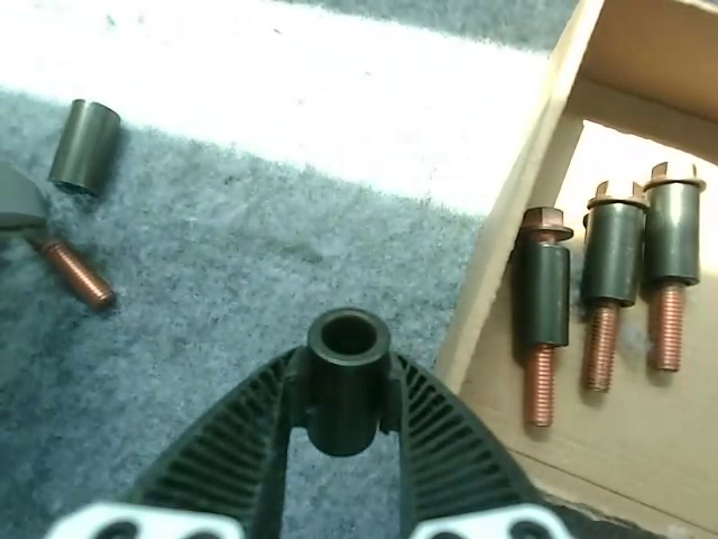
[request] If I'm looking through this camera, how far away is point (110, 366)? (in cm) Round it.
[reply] 19 centimeters
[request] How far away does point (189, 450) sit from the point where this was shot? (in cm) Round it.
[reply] 9 centimeters
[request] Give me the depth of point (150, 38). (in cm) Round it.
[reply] 21 centimeters
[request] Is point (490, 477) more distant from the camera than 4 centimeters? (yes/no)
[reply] yes
